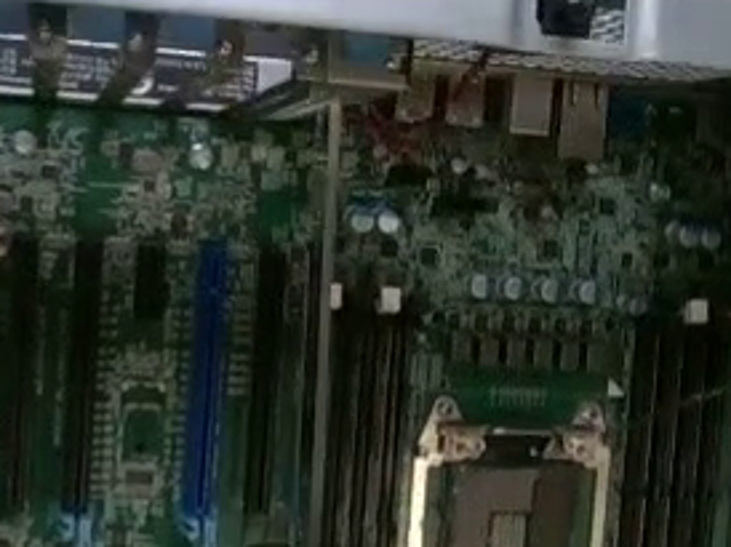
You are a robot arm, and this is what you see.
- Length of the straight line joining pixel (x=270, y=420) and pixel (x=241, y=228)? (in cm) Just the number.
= 6.6
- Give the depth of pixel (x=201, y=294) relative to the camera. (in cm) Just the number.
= 34.8
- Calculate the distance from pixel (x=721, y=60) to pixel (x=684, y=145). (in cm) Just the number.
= 17.6
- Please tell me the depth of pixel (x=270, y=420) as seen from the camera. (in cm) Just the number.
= 35.6
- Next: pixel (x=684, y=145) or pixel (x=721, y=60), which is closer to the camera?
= pixel (x=721, y=60)
